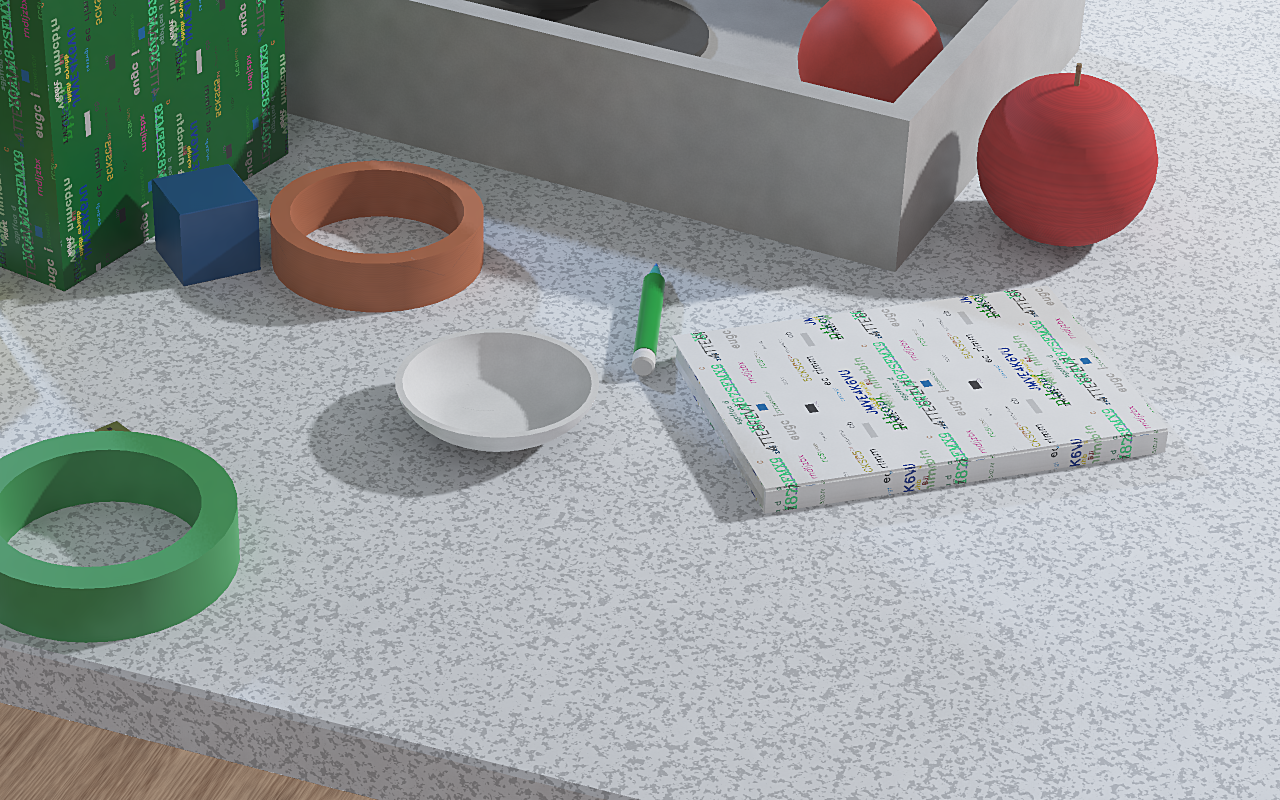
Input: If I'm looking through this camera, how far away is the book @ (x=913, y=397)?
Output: 1.18 metres.
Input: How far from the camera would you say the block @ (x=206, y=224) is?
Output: 1.25 metres.
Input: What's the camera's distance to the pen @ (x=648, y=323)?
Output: 1.23 metres.
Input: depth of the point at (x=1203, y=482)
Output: 1.16 metres.
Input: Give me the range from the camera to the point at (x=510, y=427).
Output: 1.16 metres.
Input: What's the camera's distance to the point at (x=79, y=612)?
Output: 1.04 metres.
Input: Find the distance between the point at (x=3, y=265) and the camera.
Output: 1.26 metres.
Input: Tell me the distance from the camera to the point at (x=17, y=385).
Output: 1.19 metres.
